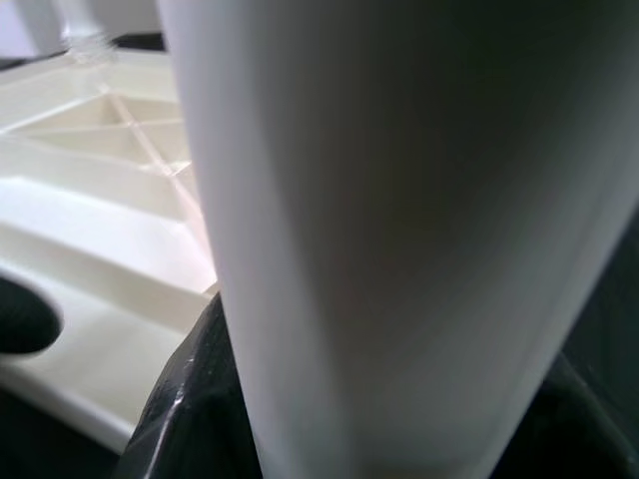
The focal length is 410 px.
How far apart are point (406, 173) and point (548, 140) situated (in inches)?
0.66

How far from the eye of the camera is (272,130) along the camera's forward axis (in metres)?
0.05

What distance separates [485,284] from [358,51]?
34 mm

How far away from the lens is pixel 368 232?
5.1 centimetres

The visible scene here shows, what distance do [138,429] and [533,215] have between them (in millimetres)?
61

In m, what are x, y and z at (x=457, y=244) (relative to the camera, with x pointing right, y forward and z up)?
(0.018, 0.052, -0.001)

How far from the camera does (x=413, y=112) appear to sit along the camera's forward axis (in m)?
0.04

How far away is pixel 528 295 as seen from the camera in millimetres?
57

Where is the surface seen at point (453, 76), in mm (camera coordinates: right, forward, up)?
(14, 43, 17)

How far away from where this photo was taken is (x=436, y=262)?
5.3 centimetres

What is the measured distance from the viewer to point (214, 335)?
0.206 ft

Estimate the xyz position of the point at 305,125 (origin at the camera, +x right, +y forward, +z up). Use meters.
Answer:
(-0.002, 0.048, 0.013)

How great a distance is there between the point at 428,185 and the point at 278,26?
0.03 metres

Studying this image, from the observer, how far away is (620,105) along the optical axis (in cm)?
4.6

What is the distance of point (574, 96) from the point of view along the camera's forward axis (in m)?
0.04

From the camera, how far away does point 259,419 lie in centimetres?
6.1

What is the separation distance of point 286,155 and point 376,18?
0.060ft
